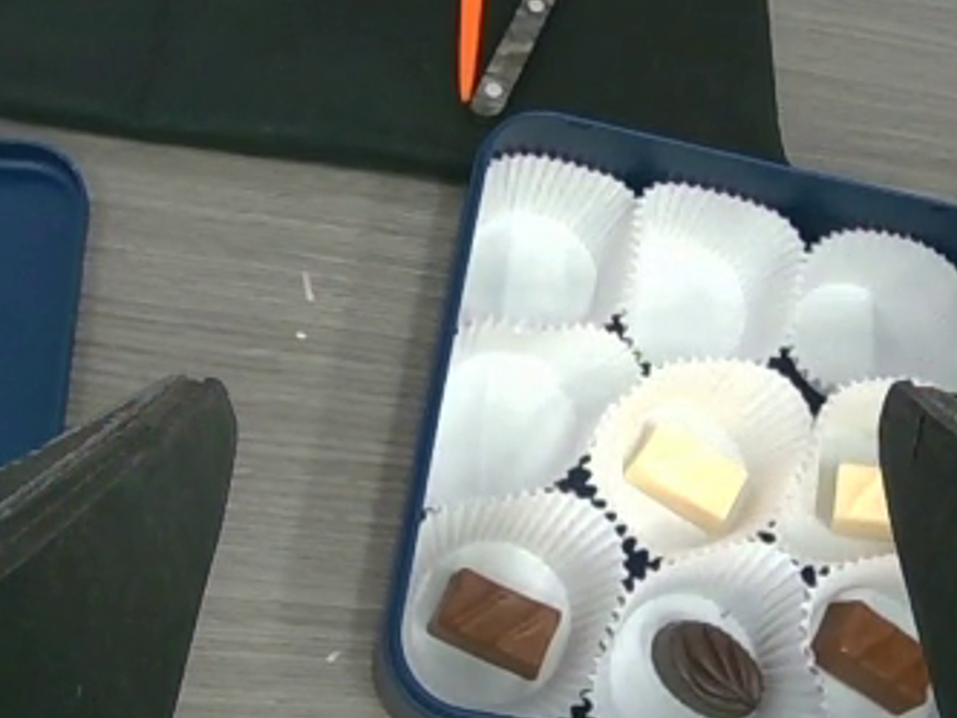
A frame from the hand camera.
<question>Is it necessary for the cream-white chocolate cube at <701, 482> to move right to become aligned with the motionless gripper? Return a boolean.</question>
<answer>False</answer>
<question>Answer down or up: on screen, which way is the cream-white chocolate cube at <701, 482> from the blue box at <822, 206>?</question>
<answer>Down</answer>
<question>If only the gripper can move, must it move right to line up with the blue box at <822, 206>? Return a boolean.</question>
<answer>True</answer>
